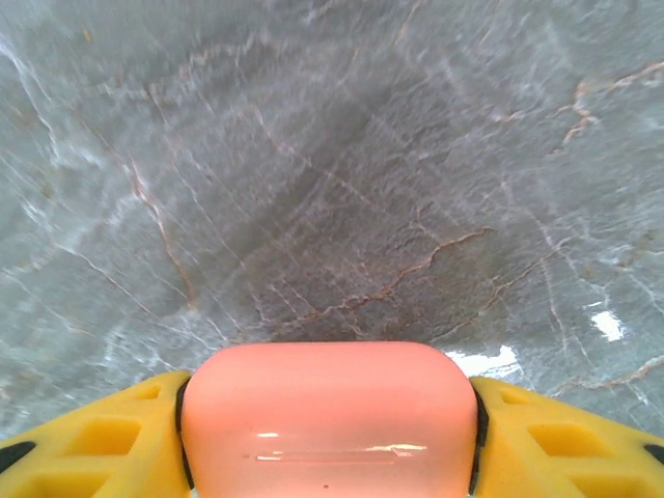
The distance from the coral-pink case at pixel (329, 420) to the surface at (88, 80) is 10 cm.
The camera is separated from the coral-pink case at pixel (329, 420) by 7 cm.
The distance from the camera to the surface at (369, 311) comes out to 11 cm.
